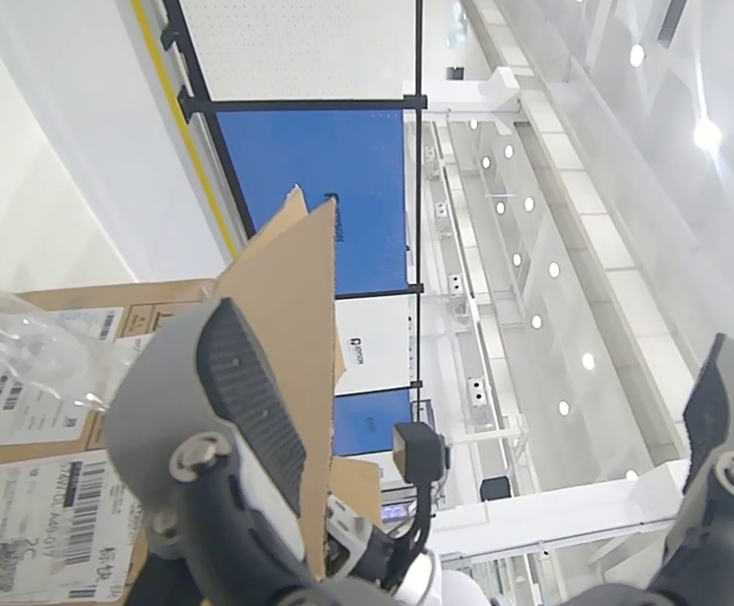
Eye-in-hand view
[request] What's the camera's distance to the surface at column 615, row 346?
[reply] Close to 5.26 m.
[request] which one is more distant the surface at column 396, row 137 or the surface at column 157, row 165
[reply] It's the surface at column 396, row 137.
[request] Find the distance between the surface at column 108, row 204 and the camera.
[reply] It's roughly 1.80 m from the lens.
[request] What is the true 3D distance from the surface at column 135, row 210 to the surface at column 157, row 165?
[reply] Around 0.30 m, point to point.
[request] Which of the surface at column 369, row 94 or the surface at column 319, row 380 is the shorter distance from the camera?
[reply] The surface at column 319, row 380, by the look of it.
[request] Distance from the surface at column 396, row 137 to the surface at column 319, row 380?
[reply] That's roughly 2.47 m.
